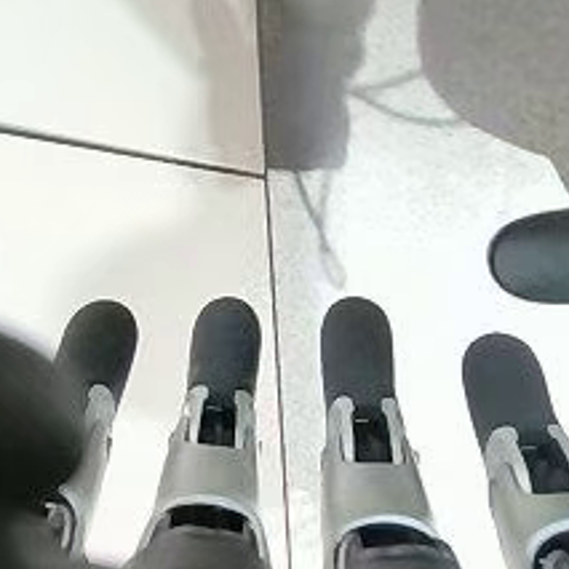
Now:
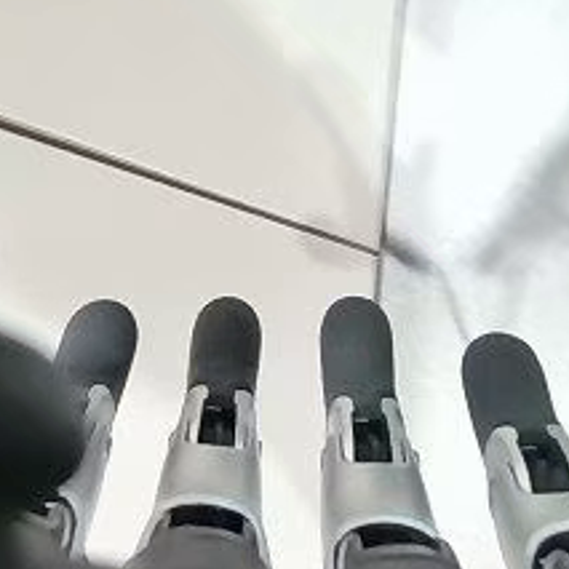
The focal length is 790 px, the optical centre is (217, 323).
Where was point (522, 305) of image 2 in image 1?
[401, 207]
